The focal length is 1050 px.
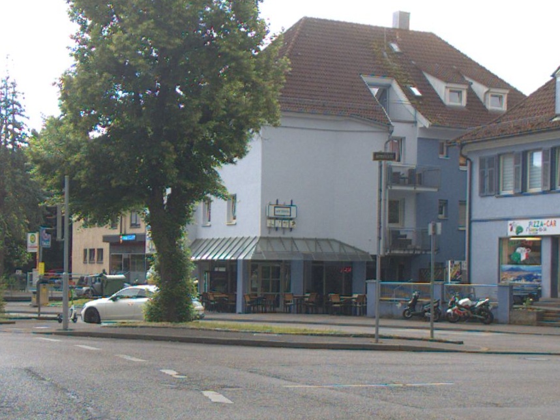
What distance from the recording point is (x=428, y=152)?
53.0 meters

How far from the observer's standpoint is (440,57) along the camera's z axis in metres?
58.4

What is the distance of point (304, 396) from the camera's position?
1367 cm

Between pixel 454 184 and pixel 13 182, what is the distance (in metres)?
32.5

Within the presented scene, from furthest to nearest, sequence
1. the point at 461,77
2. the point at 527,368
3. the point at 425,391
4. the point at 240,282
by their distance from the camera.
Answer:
the point at 461,77, the point at 240,282, the point at 527,368, the point at 425,391

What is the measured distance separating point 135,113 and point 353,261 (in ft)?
75.4

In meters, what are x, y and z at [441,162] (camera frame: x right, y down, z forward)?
(7.92, -2.21, 53.36)

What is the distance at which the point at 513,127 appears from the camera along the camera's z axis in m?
44.8

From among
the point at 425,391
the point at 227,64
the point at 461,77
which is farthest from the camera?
the point at 461,77

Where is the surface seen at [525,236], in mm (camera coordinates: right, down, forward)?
(9886, 1043, 44006)

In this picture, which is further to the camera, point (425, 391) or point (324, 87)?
point (324, 87)

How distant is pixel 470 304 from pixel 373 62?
1846cm

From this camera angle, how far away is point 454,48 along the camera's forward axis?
59.4 m

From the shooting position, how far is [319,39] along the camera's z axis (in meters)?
54.9

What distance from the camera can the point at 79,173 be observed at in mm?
31273

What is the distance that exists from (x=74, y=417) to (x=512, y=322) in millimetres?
31201

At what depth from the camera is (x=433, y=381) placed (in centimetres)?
1646

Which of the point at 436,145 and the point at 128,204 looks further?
the point at 436,145

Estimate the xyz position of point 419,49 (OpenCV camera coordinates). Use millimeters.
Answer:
(7405, -8131, 57826)

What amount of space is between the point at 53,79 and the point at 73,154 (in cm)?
364

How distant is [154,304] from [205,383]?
15.4m

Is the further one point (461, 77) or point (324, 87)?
point (461, 77)

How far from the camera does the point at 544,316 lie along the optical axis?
39.2m
